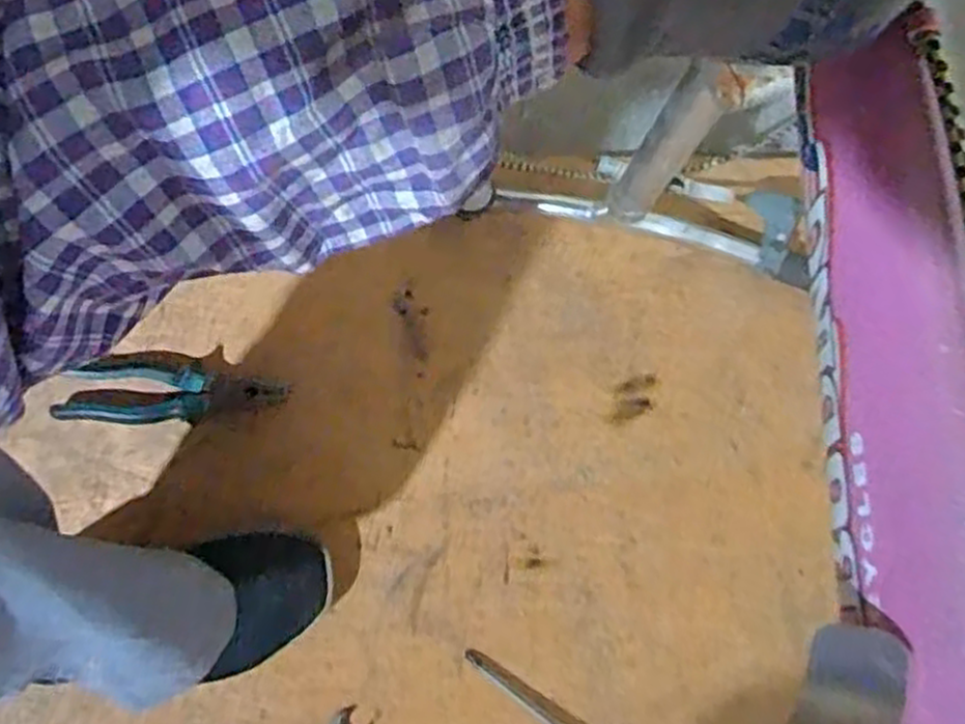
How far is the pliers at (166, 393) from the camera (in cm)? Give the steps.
Edge pixels: (52, 404), (279, 402)
Physical size across the line of sight ~ 19.7 cm
Size in pixels = sqrt((279 - 52)**2 + (404 - 402)**2) = 227 px
Focal length ~ 790 px
Depth = focal length * physical size / size in pixels = 790 * 19.7 / 227 = 68.6 cm
